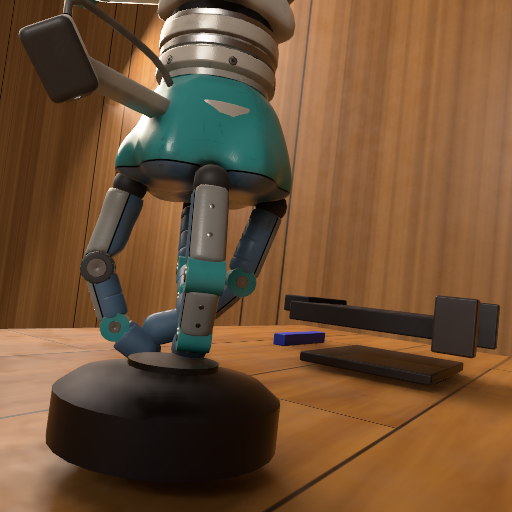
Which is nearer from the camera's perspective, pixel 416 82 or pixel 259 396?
pixel 259 396

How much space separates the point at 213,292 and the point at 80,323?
78.86 inches

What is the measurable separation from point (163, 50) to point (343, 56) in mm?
1428

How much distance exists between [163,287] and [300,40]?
0.985m

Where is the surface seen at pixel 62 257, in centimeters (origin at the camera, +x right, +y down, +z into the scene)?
(-85.4, 0.7, 215.3)

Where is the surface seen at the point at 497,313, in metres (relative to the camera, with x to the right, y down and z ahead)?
(0.266, 0.063, 0.536)

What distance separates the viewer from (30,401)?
26.2 centimetres

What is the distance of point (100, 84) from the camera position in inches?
7.18

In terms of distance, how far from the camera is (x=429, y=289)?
1304 mm

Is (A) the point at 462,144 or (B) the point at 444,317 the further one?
(A) the point at 462,144

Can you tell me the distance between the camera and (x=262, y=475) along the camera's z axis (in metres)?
0.195

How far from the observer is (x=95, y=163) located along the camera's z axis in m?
2.105

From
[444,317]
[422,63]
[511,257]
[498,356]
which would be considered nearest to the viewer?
[444,317]

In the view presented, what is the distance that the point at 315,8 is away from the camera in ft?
5.235

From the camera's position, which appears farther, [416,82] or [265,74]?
[416,82]

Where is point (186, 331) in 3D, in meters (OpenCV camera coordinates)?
(-0.028, 0.030, 0.195)

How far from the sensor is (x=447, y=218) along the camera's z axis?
130.0cm

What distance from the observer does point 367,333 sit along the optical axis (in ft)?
4.529

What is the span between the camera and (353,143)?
4.821ft

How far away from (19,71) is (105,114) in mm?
778

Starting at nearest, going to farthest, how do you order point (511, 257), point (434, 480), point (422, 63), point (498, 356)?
point (434, 480)
point (498, 356)
point (511, 257)
point (422, 63)

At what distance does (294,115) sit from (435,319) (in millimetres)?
1275

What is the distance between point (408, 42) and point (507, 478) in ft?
4.684
